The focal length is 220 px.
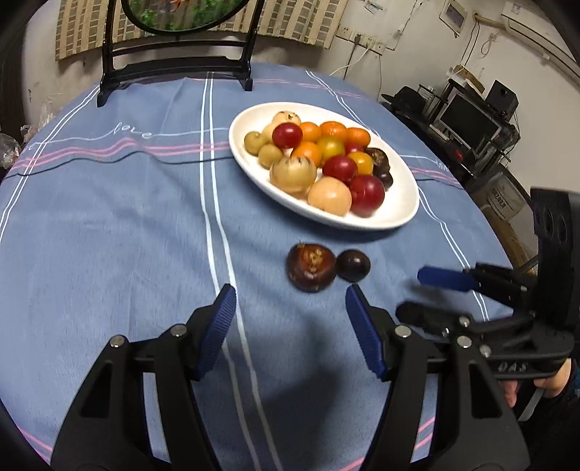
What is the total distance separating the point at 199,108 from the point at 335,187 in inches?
10.62

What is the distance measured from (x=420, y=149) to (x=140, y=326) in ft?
1.863

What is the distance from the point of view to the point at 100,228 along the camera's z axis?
148 mm

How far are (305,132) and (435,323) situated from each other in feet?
0.820

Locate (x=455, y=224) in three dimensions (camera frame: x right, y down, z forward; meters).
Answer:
(0.274, -0.009, 0.293)

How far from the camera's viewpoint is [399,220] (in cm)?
20.8

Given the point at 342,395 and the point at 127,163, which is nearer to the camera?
the point at 342,395

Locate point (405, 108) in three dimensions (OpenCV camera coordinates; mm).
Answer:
(667, -698, 1013)

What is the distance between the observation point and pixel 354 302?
4.06 inches

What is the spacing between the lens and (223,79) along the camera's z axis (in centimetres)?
43.9

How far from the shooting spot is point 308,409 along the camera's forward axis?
4.43 inches

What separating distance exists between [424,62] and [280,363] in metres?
1.766

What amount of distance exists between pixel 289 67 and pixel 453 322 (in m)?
0.747

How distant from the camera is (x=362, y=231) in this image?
0.226 m

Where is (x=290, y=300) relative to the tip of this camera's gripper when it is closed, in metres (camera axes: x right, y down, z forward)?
(0.001, 0.018, 0.031)

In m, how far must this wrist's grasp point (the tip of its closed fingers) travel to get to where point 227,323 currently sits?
0.043

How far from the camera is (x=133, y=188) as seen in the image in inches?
7.00

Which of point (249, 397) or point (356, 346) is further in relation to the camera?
point (356, 346)

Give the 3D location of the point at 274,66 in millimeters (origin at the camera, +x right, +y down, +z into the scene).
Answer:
(-46, -513, 557)

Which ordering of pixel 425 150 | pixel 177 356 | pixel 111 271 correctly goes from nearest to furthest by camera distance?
1. pixel 177 356
2. pixel 111 271
3. pixel 425 150

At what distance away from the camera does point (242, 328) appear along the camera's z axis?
139mm

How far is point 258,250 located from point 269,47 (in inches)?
45.48

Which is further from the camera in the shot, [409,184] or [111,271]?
[409,184]

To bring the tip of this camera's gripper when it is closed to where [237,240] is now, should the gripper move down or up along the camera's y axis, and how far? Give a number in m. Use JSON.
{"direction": "up", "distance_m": 0.026}

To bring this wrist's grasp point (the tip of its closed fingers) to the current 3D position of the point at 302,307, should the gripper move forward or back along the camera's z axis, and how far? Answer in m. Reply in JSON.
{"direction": "forward", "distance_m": 0.031}

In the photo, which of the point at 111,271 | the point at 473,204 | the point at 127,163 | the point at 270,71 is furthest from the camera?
the point at 270,71

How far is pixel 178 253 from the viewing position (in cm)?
15.8
